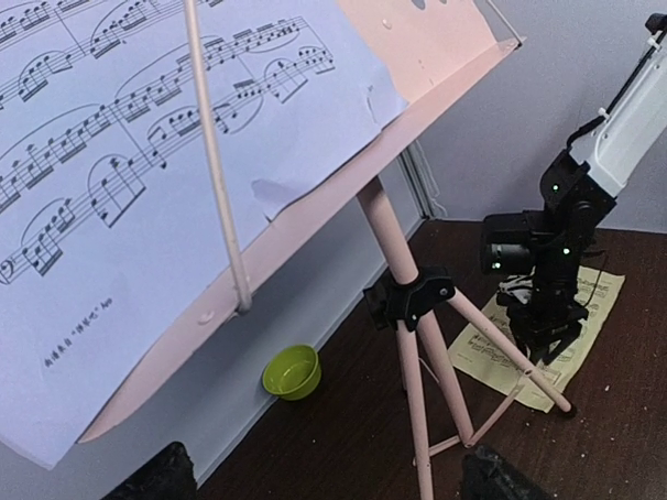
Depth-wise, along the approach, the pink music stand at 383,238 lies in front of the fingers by 17.8 cm.
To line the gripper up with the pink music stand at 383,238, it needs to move 3.8 cm right.
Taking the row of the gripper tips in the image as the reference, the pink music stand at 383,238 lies above it.
